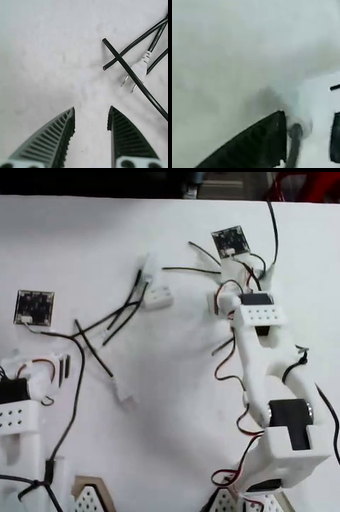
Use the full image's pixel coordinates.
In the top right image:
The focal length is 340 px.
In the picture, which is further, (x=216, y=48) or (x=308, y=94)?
(x=216, y=48)

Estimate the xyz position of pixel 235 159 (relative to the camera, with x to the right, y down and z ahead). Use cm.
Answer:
(-0.6, 2.3, 10.7)

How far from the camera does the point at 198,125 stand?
173 millimetres

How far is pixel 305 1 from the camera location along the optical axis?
0.571 feet

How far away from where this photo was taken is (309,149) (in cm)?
17.0

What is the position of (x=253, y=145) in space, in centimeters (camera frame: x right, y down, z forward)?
(-0.1, 2.0, 11.5)

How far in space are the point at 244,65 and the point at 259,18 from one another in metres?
0.025

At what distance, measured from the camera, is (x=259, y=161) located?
107 mm

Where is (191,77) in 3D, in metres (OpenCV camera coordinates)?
(-0.032, -0.003, 0.175)

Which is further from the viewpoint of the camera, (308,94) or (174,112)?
(174,112)

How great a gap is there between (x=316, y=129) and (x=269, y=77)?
41mm

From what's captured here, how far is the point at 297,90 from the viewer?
0.147 metres

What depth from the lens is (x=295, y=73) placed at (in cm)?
17.2

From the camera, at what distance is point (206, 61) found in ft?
0.574

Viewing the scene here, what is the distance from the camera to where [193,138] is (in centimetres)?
17.3

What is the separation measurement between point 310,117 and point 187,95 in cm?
6.5

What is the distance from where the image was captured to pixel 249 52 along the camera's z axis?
0.174 m

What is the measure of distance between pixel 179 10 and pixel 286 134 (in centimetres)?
8.9

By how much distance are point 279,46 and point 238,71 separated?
0.079 ft

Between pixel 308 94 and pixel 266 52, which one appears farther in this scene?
pixel 266 52

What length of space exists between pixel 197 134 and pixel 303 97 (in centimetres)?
5.9
